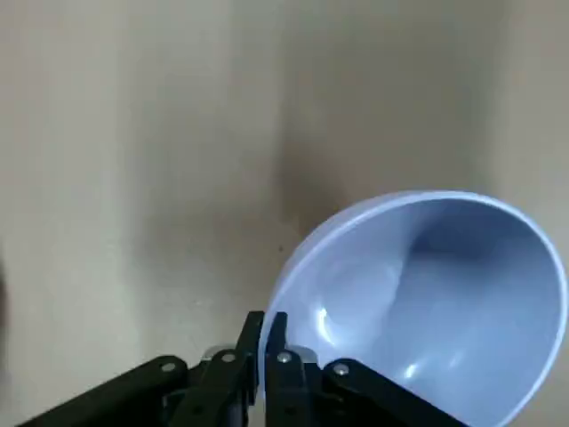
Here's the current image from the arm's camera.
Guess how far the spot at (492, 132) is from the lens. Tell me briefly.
Roughly 0.223 meters from the viewpoint.
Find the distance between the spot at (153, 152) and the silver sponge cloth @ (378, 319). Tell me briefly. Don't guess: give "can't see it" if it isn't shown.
can't see it
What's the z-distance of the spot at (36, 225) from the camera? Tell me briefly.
Its depth is about 0.220 meters.
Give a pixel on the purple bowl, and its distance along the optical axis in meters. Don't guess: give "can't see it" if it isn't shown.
(426, 302), 0.191 meters
